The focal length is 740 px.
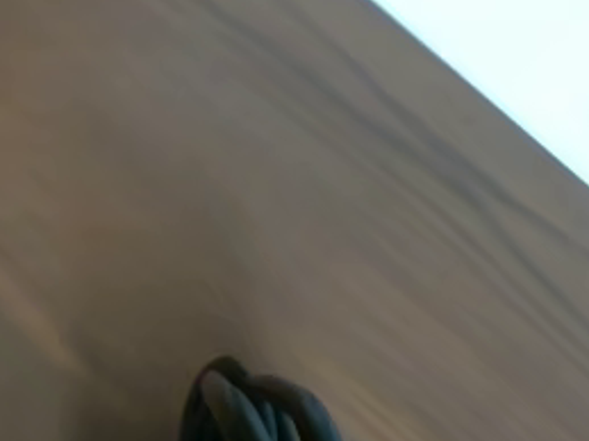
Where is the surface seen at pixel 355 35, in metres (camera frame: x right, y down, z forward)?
(0.041, -0.120, 0.494)

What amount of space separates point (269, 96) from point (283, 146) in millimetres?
37

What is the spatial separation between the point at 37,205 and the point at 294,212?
0.389ft

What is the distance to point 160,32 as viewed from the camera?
406 mm

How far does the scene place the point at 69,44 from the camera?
37.1cm

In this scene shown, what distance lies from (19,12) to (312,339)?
20.9 centimetres

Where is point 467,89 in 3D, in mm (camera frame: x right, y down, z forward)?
(120, -90, 513)

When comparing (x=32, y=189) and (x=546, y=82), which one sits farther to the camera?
(x=546, y=82)

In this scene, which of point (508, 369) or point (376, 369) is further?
point (508, 369)

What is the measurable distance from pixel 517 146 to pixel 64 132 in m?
0.299

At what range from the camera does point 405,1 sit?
1.686ft

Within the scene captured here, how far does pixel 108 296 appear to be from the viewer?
29.0 cm

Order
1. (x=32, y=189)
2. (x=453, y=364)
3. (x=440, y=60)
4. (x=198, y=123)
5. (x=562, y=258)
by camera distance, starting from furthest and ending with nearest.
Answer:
(x=440, y=60) → (x=562, y=258) → (x=198, y=123) → (x=453, y=364) → (x=32, y=189)

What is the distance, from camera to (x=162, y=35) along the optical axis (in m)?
0.406

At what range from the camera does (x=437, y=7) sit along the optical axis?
504 millimetres

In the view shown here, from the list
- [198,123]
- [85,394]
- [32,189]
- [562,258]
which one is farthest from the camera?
[562,258]

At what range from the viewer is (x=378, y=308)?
13.66 inches

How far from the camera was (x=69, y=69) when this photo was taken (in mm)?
360

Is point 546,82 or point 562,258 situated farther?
point 546,82

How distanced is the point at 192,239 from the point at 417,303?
0.375 feet

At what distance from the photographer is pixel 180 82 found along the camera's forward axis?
388 mm

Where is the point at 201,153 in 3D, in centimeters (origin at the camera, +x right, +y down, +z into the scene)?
(-4.4, -3.1, 36.2)

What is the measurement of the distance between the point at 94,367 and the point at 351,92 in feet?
0.807
